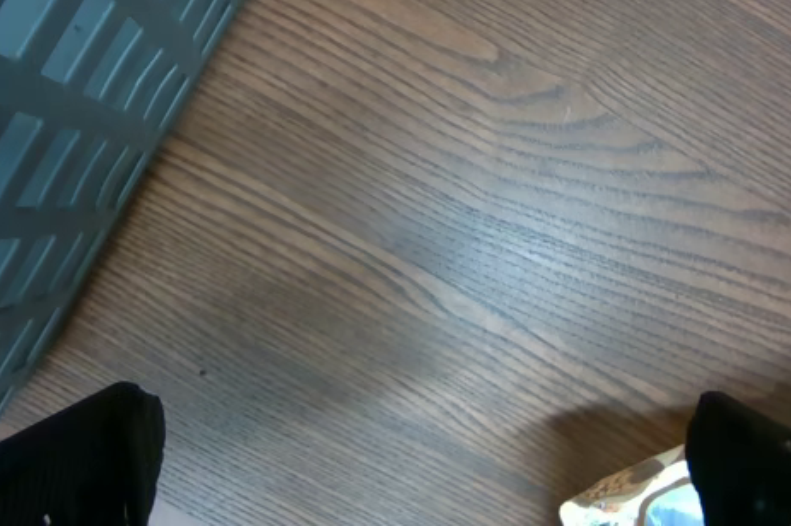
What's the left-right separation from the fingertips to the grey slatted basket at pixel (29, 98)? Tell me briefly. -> 3.9 inches left, more or less.
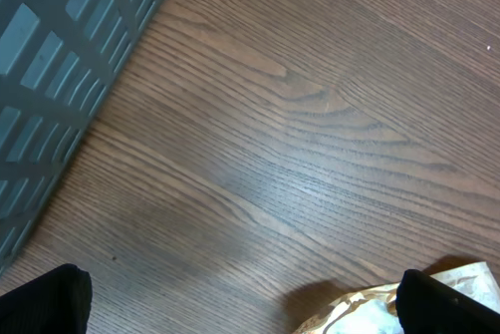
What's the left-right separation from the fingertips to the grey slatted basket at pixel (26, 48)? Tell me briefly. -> 3.5 inches left, more or less.
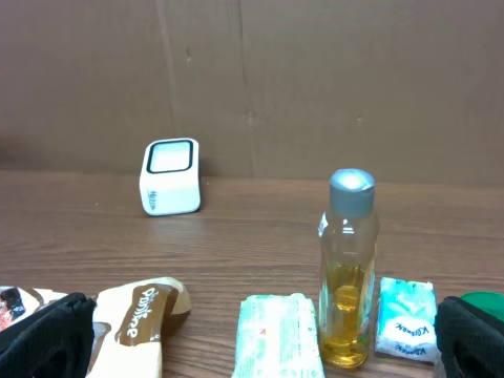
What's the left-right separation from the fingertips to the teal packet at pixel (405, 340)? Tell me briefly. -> 4.3 inches right, more or less.
